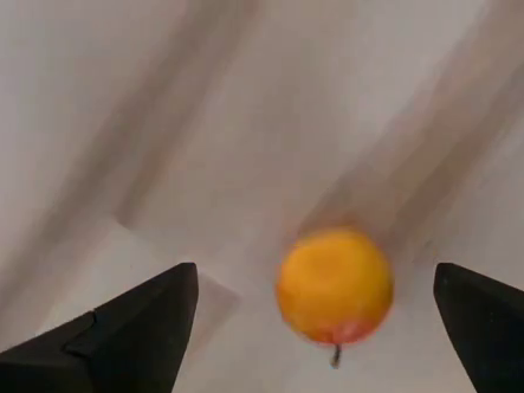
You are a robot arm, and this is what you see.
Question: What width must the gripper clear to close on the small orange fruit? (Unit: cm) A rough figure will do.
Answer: A grasp on the small orange fruit requires a jaw opening of about 3 cm.

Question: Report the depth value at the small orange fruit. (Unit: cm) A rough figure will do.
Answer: The distance from the camera to the small orange fruit is 9 cm.

